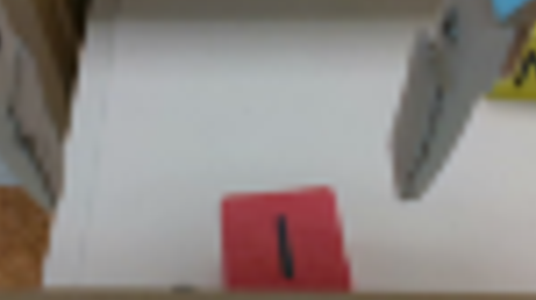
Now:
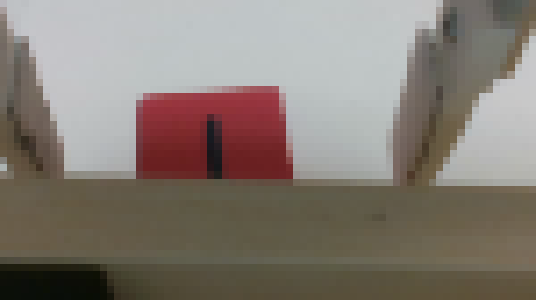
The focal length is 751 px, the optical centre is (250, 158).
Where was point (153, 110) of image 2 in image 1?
[235, 211]
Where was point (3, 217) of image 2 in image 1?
out of view
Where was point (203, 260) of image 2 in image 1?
out of view
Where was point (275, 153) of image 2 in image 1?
[333, 247]
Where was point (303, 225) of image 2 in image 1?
out of view
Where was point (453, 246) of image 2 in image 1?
out of view
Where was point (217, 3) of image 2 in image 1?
[270, 93]
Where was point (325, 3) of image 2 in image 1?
[361, 91]
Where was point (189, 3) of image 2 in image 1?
[246, 93]
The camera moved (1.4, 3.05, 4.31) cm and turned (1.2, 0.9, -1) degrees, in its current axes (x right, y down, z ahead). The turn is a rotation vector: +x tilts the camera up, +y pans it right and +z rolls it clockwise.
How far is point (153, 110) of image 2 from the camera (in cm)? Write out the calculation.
Match in image 1: (235, 211)
Lens distortion: small
Corrected for the turn = (235, 211) rotated by (-1.2, -0.9, 1) degrees = (222, 226)
Shift in y = 226 - 110 = 116 px
Pixels from centre = 226 - 158 = 68 px
Depth = (focal length × move down - pixels from centre × move ahead) / shift = (751 × 3.05 - 68 × 4.31) / 116 = (2290.55 - 293.08) / 116 = 1997.47 / 116 = 17.2 cm
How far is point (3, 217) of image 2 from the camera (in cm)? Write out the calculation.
Match in image 1: out of view, so can't triangulate
Estimated depth ≈ 12.3 cm
